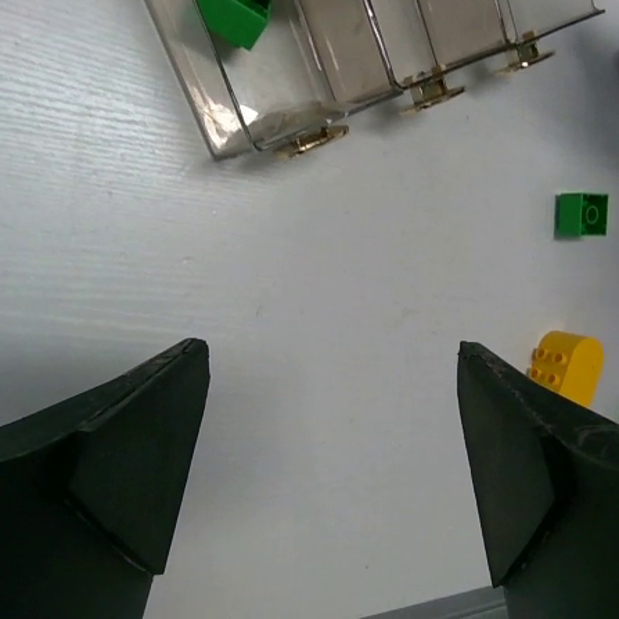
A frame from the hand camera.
If the robot picked up the green lego @ (579, 216) and set it down at the green studded plastic brick @ (236, 10), would the object move farther from the camera or closer to the camera? Answer in JSON. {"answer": "closer"}
Seen in the photo, is the green studded plastic brick @ (236, 10) positioned left or right of the green lego @ (579, 216)? Answer in JSON. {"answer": "left"}
On screen, relative to the green lego @ (579, 216), is the green studded plastic brick @ (236, 10) up or down? Answer in JSON. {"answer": "up"}
Quick check: is the green lego @ (579, 216) more than 2.2 centimetres wide? Answer in JSON. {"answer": true}
